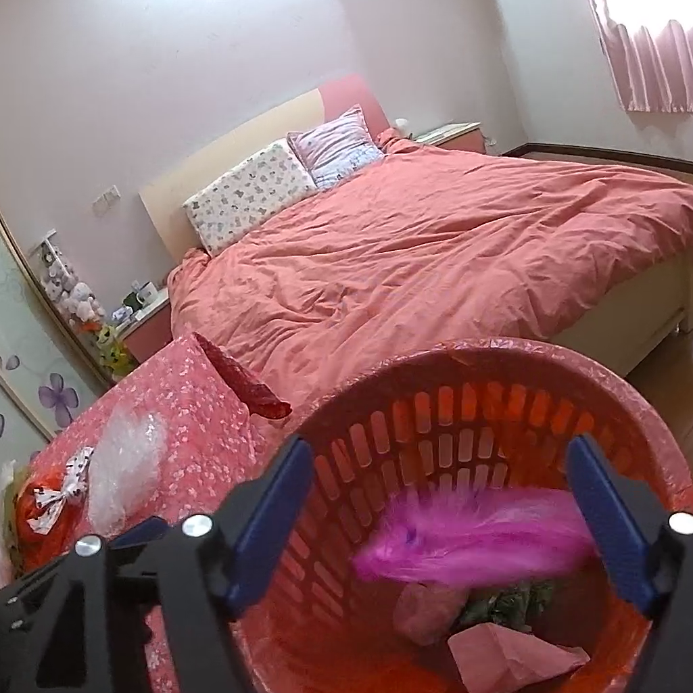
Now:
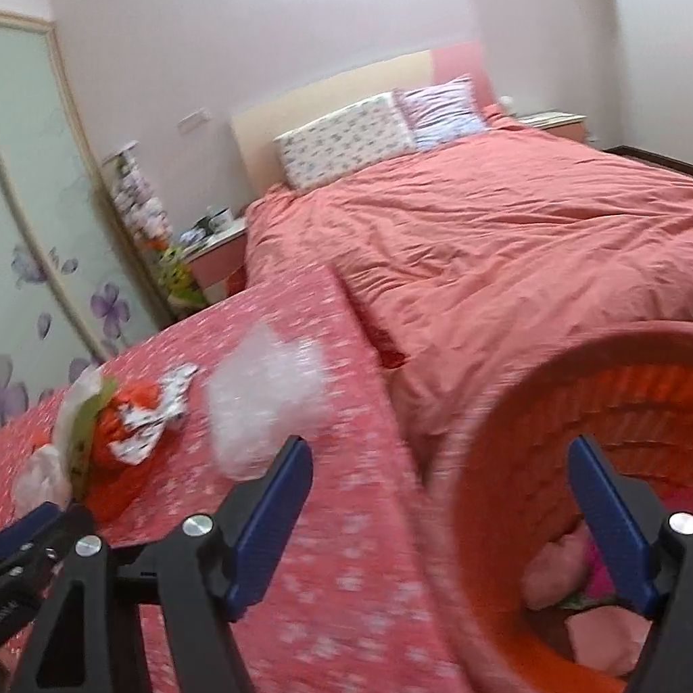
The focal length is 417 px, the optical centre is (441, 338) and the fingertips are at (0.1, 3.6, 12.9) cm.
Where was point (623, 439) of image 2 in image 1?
[453, 460]
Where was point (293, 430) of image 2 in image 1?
[134, 493]
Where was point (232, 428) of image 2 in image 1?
[100, 497]
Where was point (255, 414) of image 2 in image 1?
[109, 484]
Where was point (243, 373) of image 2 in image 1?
[107, 451]
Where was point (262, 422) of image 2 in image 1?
[112, 490]
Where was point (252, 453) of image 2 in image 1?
[110, 514]
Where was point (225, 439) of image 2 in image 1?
[96, 507]
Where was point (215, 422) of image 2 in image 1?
[92, 493]
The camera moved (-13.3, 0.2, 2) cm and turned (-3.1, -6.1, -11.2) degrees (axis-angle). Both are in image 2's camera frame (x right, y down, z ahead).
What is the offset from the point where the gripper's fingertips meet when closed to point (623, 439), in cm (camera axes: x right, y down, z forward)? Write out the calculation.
Same point in image 1: (453, 460)
Lens distortion: too large to triangulate
Depth ≈ 33.9 cm
Right of the camera ≈ 16.2 cm
Down from the camera ≈ 9.0 cm
Offset = (right, down, depth) − fingertips = (16.2, 9.0, 33.9) − (0.1, 3.6, 12.9) = (16.1, 5.4, 21.0) cm
Between the fingers? no
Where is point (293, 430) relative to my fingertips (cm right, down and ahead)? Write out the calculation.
Same point in image 1: (134, 493)
Lens distortion: too large to triangulate
Depth ≈ 25.3 cm
Right of the camera ≈ -9.6 cm
Down from the camera ≈ 5.9 cm
Offset = (right, down, depth) − fingertips = (-9.6, 5.9, 25.3) − (0.1, 3.6, 12.9) = (-9.7, 2.3, 12.4) cm
Between the fingers? no
